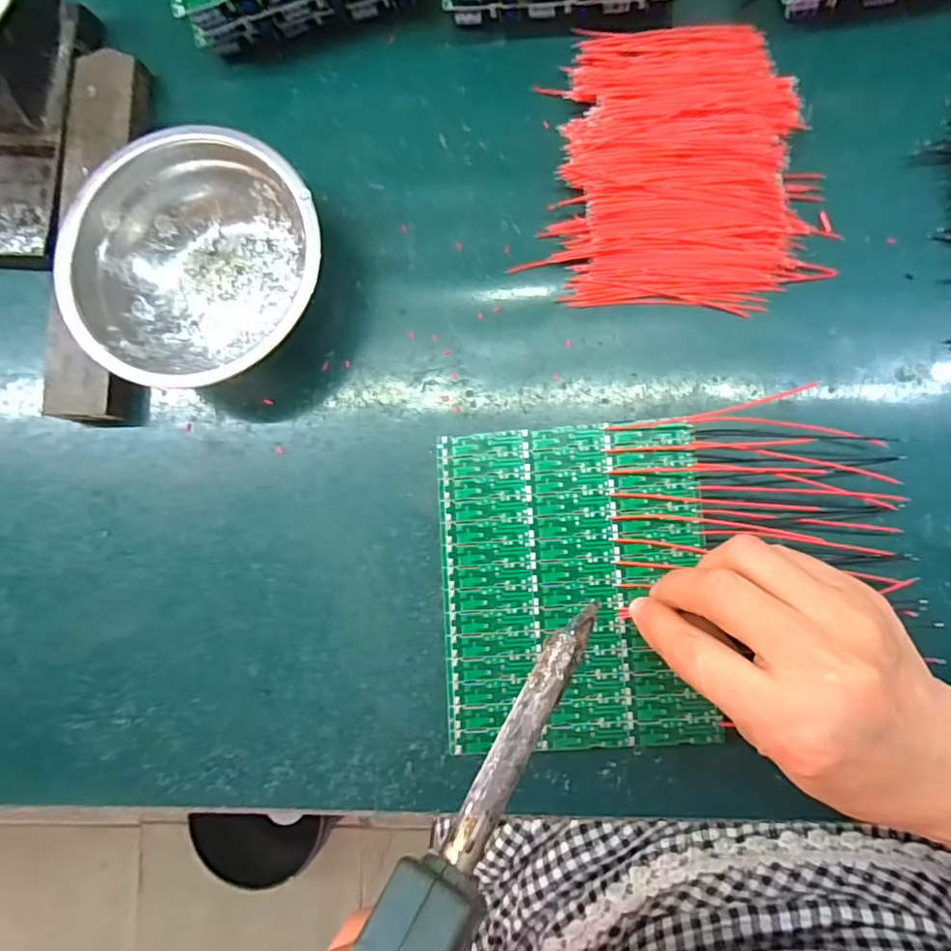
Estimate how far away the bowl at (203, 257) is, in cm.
28.8
